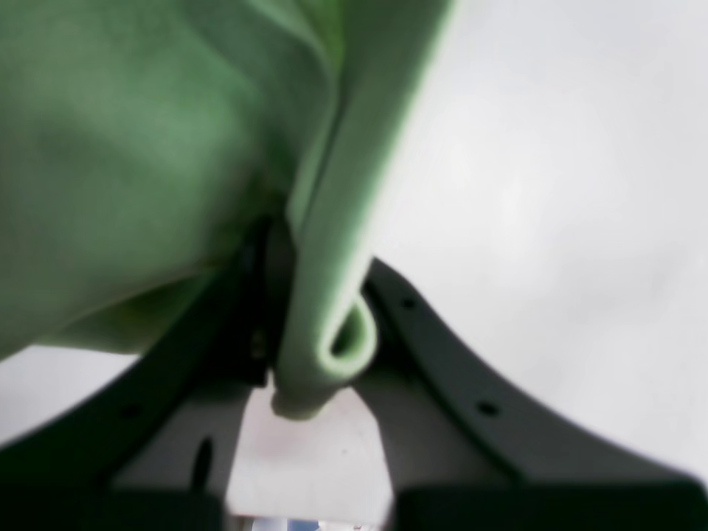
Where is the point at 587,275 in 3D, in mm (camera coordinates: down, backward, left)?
(4, -166, -89)

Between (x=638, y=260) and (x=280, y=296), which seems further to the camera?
(x=638, y=260)

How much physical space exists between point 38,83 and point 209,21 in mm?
48

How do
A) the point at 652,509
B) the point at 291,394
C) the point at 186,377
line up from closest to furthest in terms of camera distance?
1. the point at 652,509
2. the point at 186,377
3. the point at 291,394

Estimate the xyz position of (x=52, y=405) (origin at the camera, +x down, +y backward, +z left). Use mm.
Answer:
(52, -139, 112)

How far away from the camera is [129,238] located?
10.7 cm

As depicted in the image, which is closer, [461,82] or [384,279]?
[384,279]

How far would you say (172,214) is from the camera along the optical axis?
0.359 ft

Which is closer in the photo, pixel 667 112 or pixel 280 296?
pixel 280 296

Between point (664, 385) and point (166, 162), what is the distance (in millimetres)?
213

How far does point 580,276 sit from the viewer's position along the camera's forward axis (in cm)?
16.5

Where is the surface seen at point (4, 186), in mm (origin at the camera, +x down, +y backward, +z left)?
(-21, -99, 94)

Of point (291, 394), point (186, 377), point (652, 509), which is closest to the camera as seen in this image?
point (652, 509)

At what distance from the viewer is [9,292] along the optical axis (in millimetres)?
103

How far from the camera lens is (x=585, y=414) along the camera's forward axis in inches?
7.11

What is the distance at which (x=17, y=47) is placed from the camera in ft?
0.312

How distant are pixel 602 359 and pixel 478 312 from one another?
0.195ft

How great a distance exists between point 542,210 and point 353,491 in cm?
13.3

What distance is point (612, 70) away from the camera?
0.148 metres

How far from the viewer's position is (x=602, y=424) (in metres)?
0.183

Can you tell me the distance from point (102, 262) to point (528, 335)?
0.506 ft

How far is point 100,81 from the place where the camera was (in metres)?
0.101

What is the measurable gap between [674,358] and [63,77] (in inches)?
9.51
